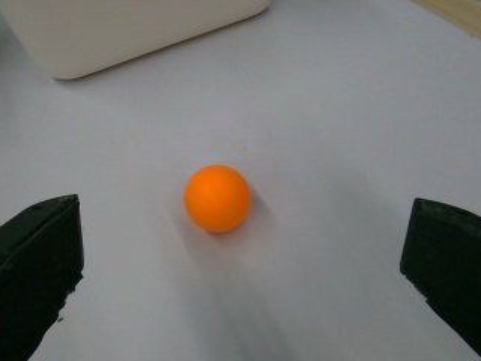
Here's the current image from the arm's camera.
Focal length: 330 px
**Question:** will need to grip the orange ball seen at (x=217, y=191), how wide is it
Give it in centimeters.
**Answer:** 3.8

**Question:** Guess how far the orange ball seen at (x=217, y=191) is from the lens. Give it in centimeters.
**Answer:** 18.1

